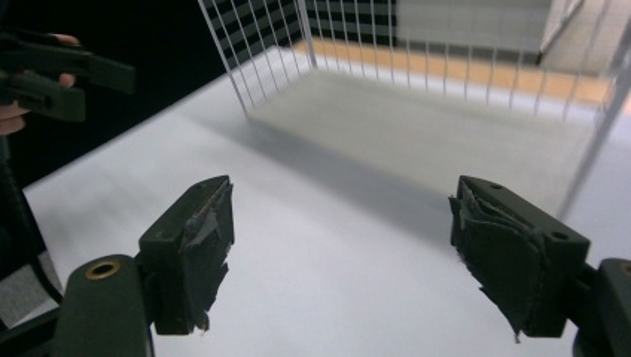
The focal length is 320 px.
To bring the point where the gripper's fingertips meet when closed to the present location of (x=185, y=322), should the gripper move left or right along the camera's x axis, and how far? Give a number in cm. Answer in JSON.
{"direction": "left", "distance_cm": 3.7}

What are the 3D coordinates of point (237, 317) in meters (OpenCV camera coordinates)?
(-0.062, 0.111, 0.256)

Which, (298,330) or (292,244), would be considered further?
(292,244)

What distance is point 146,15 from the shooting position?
67.3 cm

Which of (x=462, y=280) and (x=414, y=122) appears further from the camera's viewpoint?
(x=414, y=122)

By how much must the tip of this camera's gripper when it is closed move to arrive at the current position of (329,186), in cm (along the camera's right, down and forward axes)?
(0.6, 0.2, 22.2)

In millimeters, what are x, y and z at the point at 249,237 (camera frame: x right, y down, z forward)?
(-63, 57, 311)

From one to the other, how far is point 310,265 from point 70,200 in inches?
13.29

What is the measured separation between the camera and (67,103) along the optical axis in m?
0.221

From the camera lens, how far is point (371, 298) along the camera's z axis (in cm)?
24.4

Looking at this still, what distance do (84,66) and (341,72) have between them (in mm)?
320

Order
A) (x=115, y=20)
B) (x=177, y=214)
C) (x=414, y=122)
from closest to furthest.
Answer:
(x=177, y=214)
(x=414, y=122)
(x=115, y=20)

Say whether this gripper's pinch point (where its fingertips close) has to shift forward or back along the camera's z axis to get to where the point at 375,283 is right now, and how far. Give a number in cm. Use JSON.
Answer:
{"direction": "forward", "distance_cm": 13.8}

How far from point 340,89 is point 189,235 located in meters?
0.406

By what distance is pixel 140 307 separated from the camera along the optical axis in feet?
0.177

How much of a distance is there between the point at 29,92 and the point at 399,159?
1.006ft

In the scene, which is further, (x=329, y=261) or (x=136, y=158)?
(x=136, y=158)

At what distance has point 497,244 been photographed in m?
0.078

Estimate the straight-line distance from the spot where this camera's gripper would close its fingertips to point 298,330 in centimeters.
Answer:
16.6

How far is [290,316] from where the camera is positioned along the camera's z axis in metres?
0.248

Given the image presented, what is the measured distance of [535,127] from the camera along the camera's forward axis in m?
0.320

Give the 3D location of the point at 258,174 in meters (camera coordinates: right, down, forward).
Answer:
(-0.065, -0.004, 0.371)

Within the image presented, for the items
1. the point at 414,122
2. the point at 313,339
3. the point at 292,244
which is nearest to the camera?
the point at 313,339

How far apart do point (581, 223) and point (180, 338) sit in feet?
1.059

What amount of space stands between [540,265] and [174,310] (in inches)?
3.04

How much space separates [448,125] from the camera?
348 mm

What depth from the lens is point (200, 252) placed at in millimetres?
75
